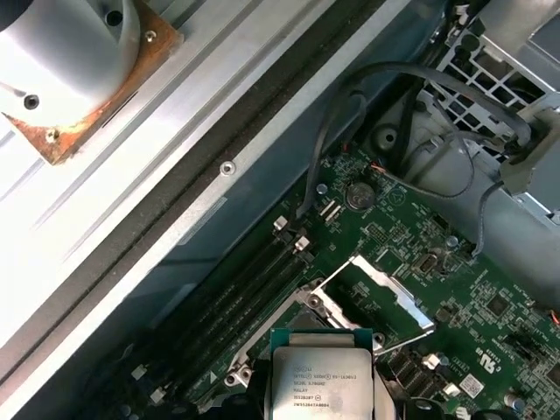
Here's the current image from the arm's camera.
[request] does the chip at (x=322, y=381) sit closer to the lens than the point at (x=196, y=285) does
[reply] yes
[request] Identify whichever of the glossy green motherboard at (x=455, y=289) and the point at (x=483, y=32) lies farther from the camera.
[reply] the glossy green motherboard at (x=455, y=289)
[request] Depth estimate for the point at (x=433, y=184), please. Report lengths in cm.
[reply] 27.0 centimeters
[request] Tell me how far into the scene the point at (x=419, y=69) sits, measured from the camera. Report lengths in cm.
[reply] 17.1 centimeters
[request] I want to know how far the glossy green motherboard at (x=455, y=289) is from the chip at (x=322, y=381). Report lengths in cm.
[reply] 14.3 centimeters
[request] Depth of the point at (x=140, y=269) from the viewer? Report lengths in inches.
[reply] 4.4 inches
